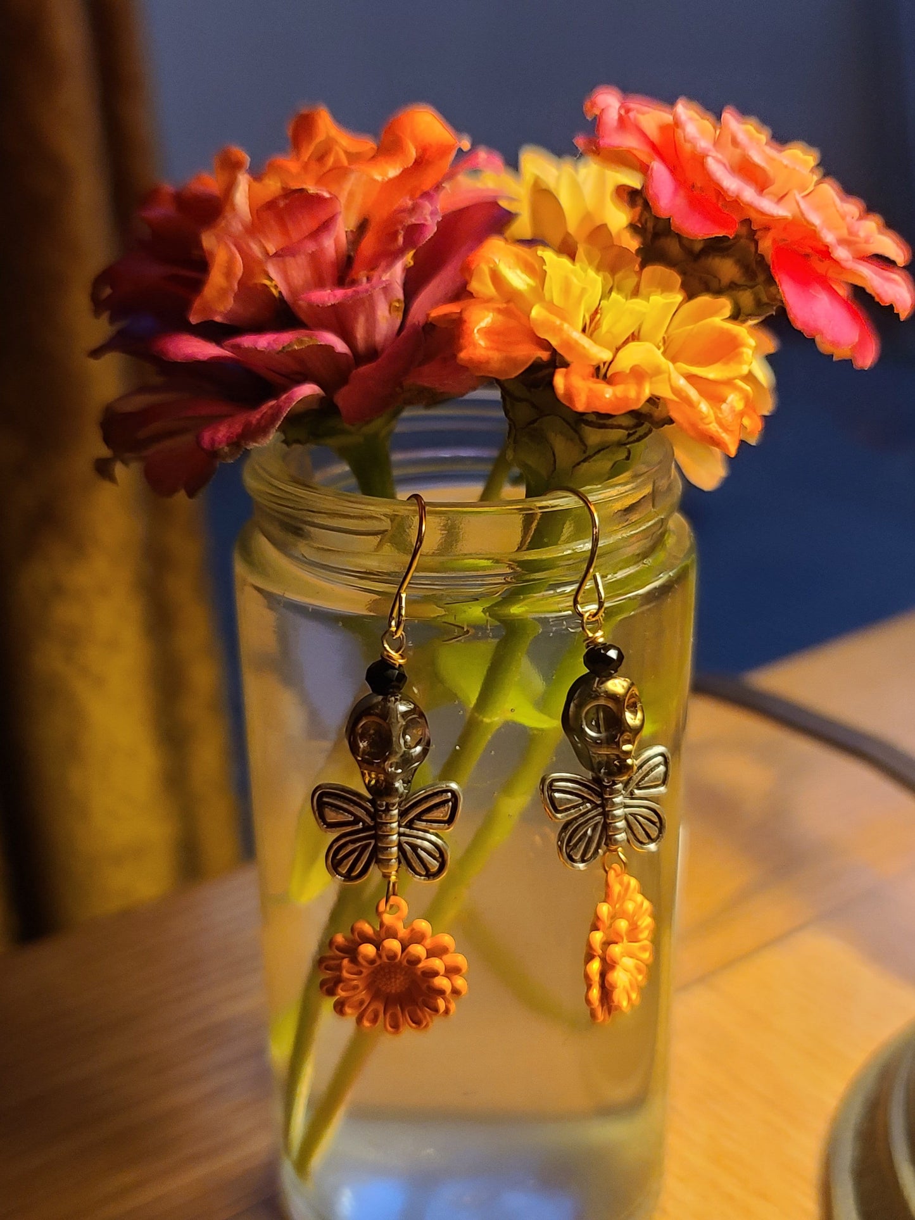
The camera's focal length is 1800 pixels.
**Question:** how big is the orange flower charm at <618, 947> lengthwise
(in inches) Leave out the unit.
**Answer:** 0.8

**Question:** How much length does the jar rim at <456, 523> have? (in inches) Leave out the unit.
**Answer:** 2.3

